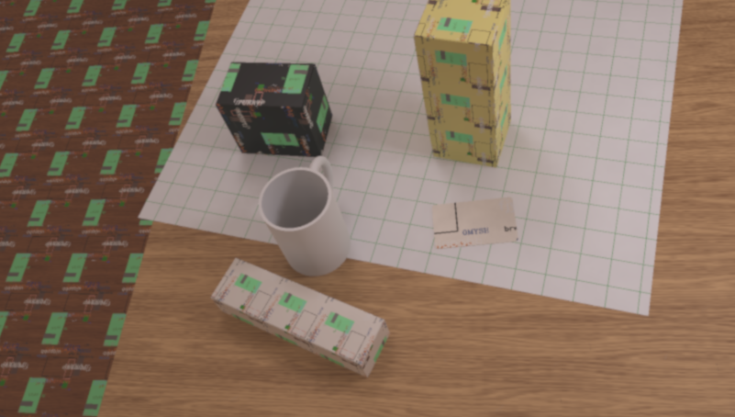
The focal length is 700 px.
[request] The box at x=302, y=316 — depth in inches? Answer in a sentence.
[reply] The depth of the box at x=302, y=316 is 26.9 inches.
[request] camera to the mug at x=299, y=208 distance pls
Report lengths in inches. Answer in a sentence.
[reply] In camera coordinates, the mug at x=299, y=208 has a depth of 29.7 inches.
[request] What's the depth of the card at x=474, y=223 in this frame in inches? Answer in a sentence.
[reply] The card at x=474, y=223 has a depth from the camera of 29.2 inches.
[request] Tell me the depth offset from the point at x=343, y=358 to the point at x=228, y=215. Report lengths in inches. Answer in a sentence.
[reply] Along the optical axis, the point at x=228, y=215 lies beyond the point at x=343, y=358 by 5.8 inches.
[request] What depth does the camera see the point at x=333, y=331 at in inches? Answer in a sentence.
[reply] The depth at the point at x=333, y=331 is 26.3 inches.
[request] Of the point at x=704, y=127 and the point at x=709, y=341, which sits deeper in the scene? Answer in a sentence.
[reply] Of the point at x=704, y=127 and the point at x=709, y=341, the one farther from the camera is the point at x=704, y=127.
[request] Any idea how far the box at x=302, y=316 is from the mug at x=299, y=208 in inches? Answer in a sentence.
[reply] The estimated distance from the mug at x=299, y=208 to the box at x=302, y=316 is 5.0 inches.
